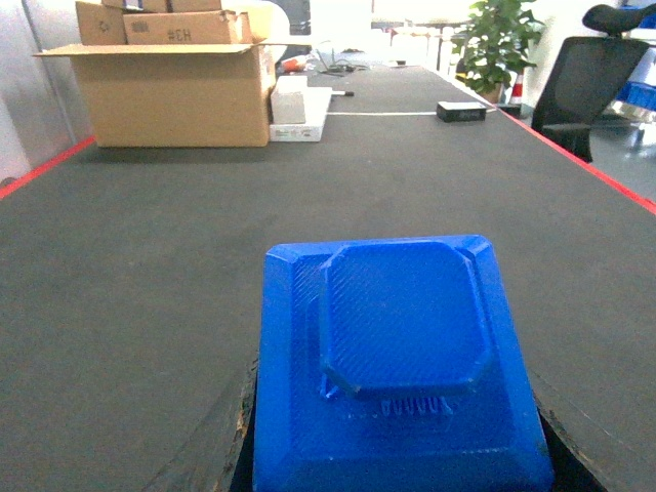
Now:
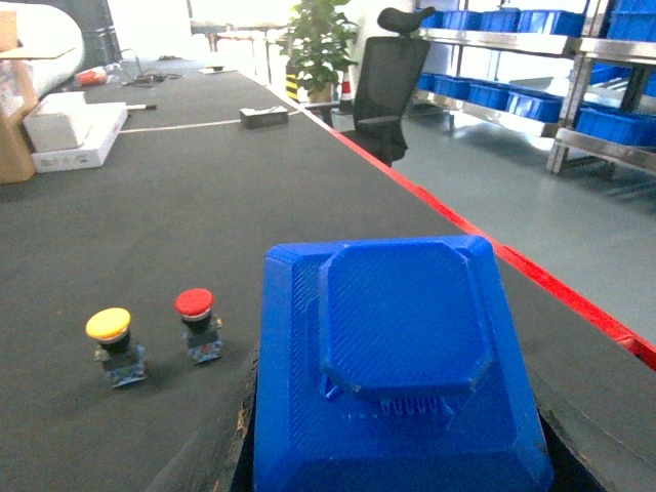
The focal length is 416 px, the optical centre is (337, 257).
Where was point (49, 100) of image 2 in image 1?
[281, 81]
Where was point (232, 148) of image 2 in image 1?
[433, 137]
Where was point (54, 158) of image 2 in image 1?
[285, 130]
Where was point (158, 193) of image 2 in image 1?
[374, 170]
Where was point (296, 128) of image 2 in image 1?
[495, 126]
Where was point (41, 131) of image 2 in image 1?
[280, 106]
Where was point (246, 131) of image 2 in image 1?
[443, 124]
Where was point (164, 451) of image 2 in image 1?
hidden
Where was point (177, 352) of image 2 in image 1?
hidden
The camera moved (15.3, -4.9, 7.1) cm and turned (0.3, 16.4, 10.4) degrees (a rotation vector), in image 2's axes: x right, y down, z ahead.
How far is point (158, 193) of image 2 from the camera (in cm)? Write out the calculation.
Same point in image 1: (374, 170)
Lens distortion: small
Without the rotation = (374, 170) rotated by (-0.3, -16.4, -10.4) degrees = (238, 176)
Disparity in x = 238 - 158 = 80 px
Pixels from centre = 238 - 337 = -99 px
Depth = (focal length * move right - pixels from centre * move ahead) / disparity = (416 * 15.3 - (-99) * 7.1) / 80 = (6364.8 - (-702.9)) / 80 = 7067.7 / 80 = 88.3 cm
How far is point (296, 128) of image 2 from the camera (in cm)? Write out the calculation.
Same point in image 1: (495, 126)
Lens distortion: small
Without the rotation = (495, 126) rotated by (-0.3, -16.4, -10.4) degrees = (345, 121)
Disparity in x = 345 - 296 = 49 px
Pixels from centre = 345 - 337 = 8 px
Depth = (focal length * move right - pixels from centre * move ahead) / disparity = (416 * 15.3 - 8 * 7.1) / 49 = (6364.8 - 56.8) / 49 = 6308 / 49 = 128.7 cm
